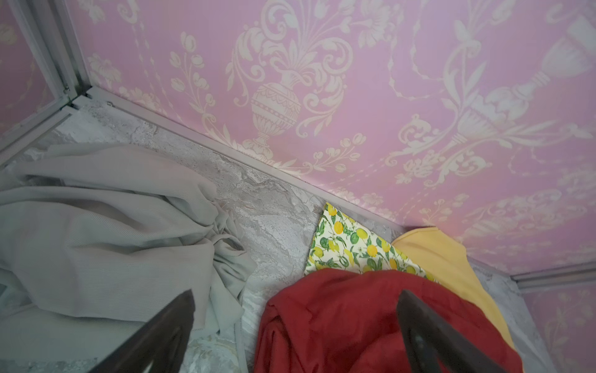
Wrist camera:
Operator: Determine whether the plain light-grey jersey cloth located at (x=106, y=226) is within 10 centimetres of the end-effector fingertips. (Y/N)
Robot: N
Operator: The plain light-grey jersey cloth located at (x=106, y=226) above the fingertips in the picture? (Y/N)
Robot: Y
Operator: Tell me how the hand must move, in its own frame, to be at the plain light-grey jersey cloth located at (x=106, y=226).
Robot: left 17.3 centimetres, down 3.2 centimetres and forward 9.7 centimetres
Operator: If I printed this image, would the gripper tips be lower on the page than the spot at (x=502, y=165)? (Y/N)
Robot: Y
